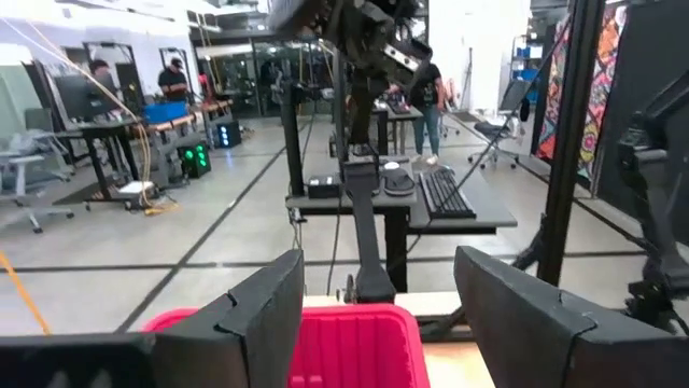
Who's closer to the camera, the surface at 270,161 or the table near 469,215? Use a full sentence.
Between the surface at 270,161 and the table near 469,215, the one that comes first in depth is the table near 469,215.
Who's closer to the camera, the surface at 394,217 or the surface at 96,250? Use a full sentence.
Between the surface at 394,217 and the surface at 96,250, the one that comes first in depth is the surface at 394,217.
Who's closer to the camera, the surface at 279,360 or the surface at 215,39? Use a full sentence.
Between the surface at 279,360 and the surface at 215,39, the one that comes first in depth is the surface at 279,360.
